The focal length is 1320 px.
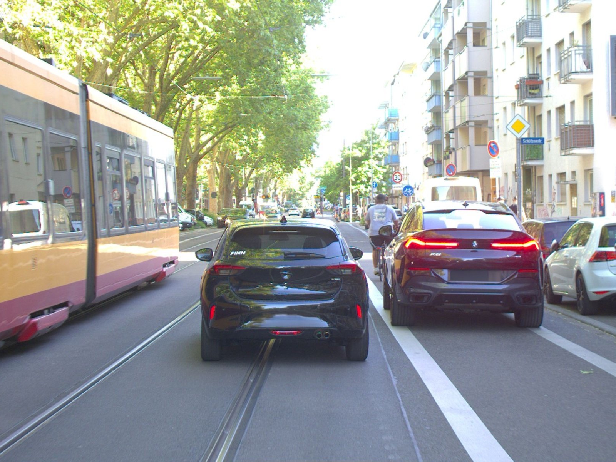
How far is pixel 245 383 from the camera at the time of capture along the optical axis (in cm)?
1187

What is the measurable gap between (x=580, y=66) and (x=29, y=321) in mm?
37754

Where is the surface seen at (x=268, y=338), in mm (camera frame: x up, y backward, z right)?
(-1028, -12636, -377)

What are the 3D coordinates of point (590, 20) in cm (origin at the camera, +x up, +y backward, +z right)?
(799, -5035, 1080)

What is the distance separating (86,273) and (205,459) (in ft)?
28.2

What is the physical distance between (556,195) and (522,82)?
1042 centimetres

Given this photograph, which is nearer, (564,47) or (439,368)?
(439,368)

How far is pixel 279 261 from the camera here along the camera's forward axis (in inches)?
497

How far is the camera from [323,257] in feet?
41.9

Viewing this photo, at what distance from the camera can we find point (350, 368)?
42.5 feet

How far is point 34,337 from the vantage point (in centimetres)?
1482

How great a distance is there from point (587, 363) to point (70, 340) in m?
6.12

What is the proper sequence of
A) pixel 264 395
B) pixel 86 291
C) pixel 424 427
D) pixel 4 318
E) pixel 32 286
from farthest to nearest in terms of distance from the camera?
pixel 86 291 → pixel 32 286 → pixel 4 318 → pixel 264 395 → pixel 424 427

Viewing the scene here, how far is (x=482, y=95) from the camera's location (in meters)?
74.8

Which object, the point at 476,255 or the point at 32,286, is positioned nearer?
the point at 32,286

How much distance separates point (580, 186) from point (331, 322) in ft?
136

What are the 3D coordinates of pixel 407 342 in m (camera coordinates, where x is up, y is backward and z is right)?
(-1.31, -15.58, 1.17)

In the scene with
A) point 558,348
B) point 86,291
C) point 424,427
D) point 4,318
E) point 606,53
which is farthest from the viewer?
point 606,53

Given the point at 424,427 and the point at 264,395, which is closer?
the point at 424,427

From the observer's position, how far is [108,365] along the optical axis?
13290mm

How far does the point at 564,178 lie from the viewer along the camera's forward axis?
189ft

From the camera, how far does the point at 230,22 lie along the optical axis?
54106 mm

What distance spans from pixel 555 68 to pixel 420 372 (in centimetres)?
4726
